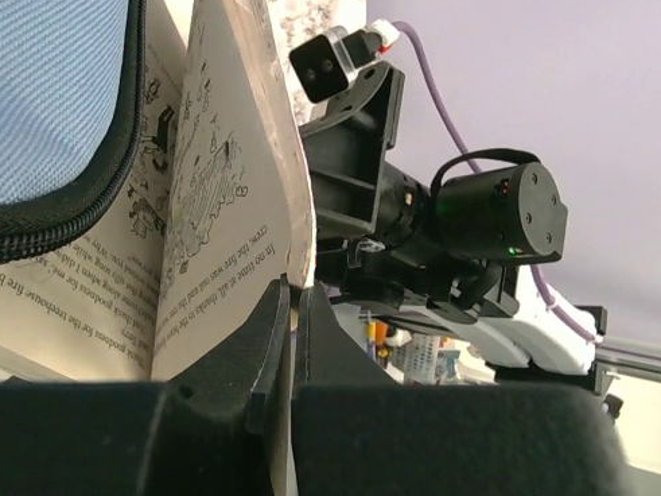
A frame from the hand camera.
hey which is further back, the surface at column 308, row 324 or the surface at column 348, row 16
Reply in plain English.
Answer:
Looks like the surface at column 348, row 16.
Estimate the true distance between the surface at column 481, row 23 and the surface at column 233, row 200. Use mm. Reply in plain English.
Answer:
I get 565 mm.
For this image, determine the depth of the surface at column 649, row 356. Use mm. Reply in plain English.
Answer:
Roughly 741 mm.
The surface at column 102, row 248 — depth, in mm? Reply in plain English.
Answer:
About 225 mm from the camera.
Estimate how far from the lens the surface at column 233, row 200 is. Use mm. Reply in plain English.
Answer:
Around 181 mm.
